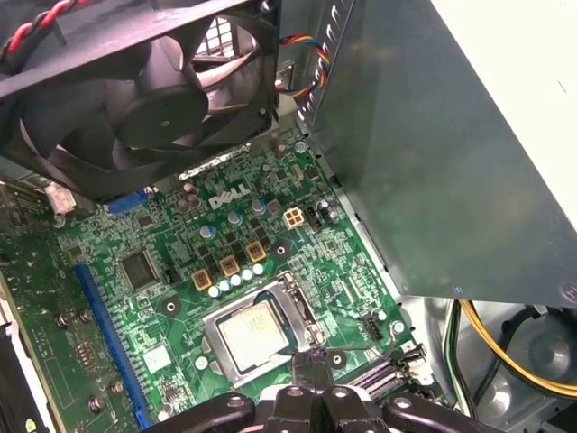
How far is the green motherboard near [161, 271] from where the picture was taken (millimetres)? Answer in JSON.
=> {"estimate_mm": 219}
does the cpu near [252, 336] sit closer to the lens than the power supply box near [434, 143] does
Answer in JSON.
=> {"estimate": false}
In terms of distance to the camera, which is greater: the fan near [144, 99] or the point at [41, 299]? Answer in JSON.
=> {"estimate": "point at [41, 299]"}
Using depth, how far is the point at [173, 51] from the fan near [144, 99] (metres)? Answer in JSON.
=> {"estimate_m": 0.019}
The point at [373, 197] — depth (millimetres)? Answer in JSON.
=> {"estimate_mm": 205}
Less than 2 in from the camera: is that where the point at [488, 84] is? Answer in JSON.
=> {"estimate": false}
